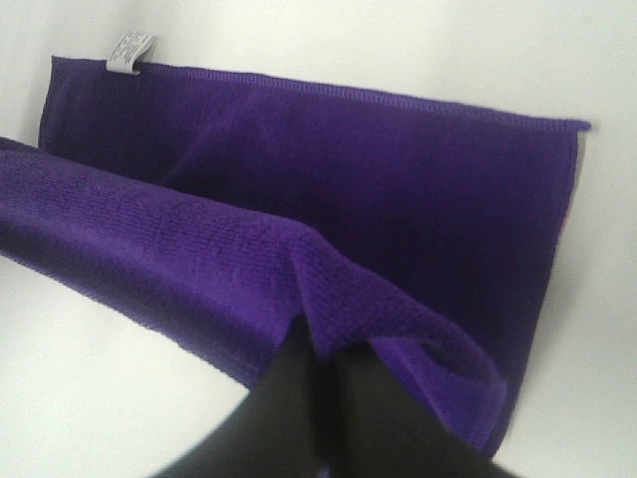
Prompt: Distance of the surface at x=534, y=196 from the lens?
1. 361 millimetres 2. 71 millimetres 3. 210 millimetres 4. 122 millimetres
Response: 3

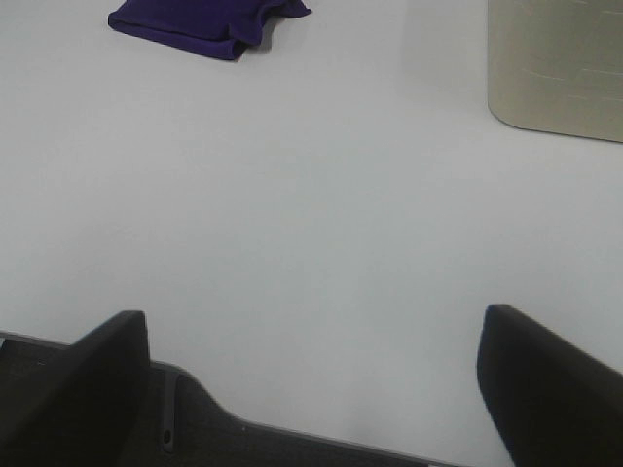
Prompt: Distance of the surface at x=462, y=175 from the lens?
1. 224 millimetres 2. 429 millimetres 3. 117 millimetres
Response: 2

